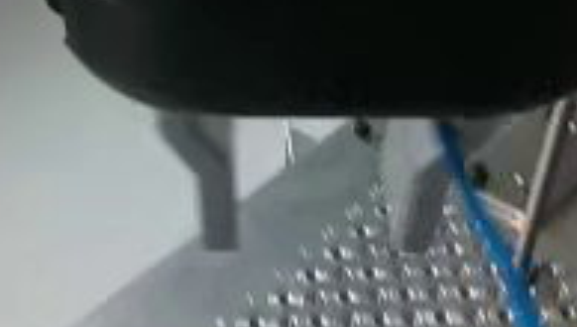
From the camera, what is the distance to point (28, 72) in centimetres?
176.1

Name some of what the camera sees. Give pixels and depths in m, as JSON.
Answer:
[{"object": "thin upright post", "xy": [539, 179], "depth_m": 0.401}]

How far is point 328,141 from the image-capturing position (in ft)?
1.677

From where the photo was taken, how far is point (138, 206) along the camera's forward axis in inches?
58.70

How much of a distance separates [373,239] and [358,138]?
0.082m

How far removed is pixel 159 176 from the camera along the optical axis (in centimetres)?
154.8

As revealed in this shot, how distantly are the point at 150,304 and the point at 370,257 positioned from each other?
10.9cm

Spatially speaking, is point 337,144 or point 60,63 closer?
point 337,144

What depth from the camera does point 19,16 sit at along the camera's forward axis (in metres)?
1.918

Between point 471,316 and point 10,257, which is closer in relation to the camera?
point 471,316

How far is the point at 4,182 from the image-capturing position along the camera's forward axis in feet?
4.974

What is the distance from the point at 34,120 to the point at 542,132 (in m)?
1.290

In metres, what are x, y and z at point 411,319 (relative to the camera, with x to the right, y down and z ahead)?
(0.056, 0.071, 0.416)

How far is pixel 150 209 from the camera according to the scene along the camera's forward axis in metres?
1.485

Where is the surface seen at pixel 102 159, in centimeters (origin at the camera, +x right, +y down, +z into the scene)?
(-32.7, -0.8, 157.6)

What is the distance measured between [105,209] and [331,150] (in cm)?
103.0

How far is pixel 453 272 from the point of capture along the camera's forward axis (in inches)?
17.24

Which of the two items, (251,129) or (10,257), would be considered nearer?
(10,257)
